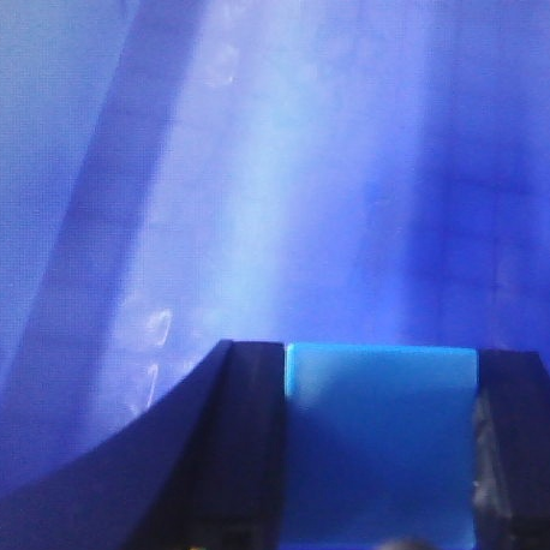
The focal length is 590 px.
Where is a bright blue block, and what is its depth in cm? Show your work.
Pixel: (382, 467)
Edges: (378, 542), (382, 346)
Apparent size = √((382 - 378)² + (542 - 346)²) = 196 px
Real size ≈ 3.2 cm
Distance from the camera = focal length × real size / apparent size = 590 × 3.2 / 196 = 9.6 cm
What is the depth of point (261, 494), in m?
0.08
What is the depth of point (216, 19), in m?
0.35
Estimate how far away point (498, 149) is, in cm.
35.9
